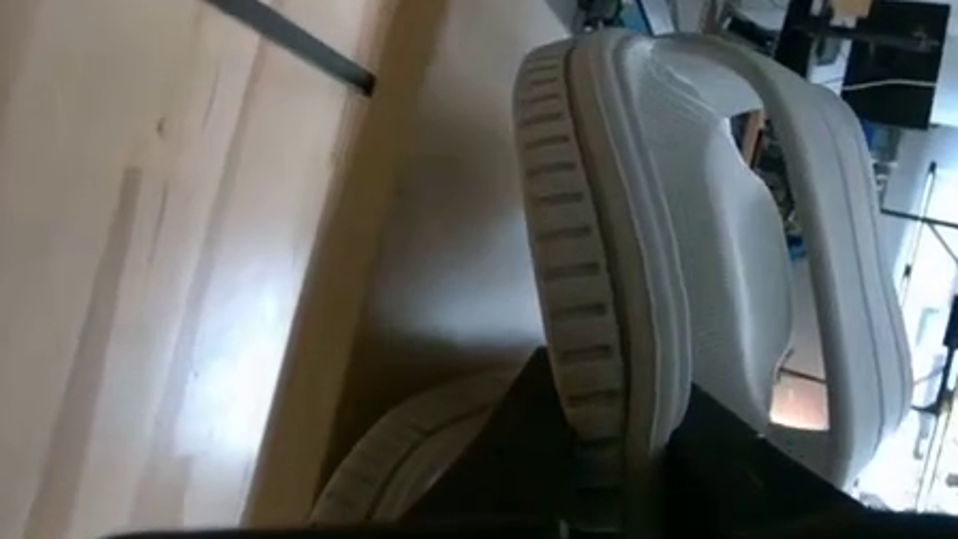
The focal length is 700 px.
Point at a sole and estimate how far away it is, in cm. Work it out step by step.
Pixel: (604, 253)
Edge pixels: (548, 339), (686, 323)
Apparent size = √((686 - 548)² + (339 - 323)²) = 139 px
Actual size ≈ 1.7 cm
Distance from the camera = focal length · actual size / apparent size = 700 · 1.7 / 139 = 8.6 cm
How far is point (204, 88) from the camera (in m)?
0.27
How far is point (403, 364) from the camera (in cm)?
13.1
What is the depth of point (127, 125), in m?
0.24
